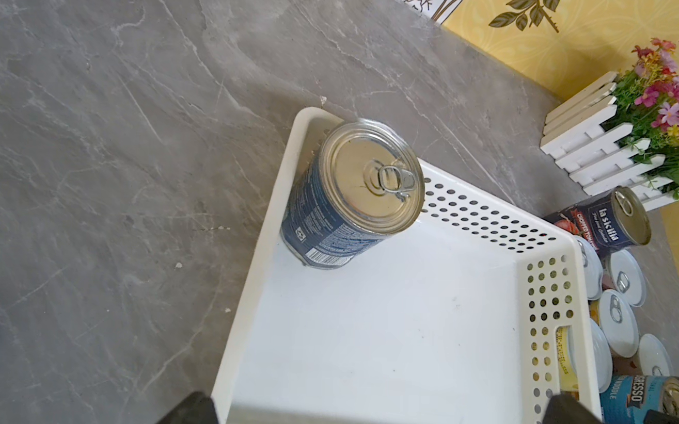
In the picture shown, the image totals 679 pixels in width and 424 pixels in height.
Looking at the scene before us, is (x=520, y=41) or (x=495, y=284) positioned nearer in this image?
(x=495, y=284)

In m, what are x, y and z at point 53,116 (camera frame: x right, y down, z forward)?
(-0.215, -0.068, 0.289)

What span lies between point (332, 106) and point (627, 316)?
1.444 ft

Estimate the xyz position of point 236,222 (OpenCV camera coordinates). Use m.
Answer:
(-0.088, 0.009, 0.314)

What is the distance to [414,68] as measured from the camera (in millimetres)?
482

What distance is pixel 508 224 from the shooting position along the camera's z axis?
362 millimetres

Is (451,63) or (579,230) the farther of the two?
(451,63)

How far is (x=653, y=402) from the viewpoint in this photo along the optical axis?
0.300 metres

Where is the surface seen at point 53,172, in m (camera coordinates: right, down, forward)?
(-0.207, -0.027, 0.276)

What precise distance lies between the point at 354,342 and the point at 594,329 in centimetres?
27.7

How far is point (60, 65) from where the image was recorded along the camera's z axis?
0.994 ft

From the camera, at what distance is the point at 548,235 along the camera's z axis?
0.368m

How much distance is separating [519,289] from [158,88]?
0.440 meters

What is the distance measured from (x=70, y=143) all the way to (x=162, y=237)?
94mm

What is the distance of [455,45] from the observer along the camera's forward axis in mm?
543

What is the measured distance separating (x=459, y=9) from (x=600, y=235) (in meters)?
0.389

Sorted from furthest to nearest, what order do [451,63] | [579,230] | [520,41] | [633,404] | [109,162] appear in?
[520,41]
[451,63]
[579,230]
[633,404]
[109,162]

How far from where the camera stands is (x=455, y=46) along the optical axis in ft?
1.777

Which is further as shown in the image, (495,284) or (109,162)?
(495,284)

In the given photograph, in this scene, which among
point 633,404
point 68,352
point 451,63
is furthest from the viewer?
point 451,63

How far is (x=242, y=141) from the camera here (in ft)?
1.123

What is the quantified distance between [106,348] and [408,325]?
248 millimetres

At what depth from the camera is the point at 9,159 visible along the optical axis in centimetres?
26.9
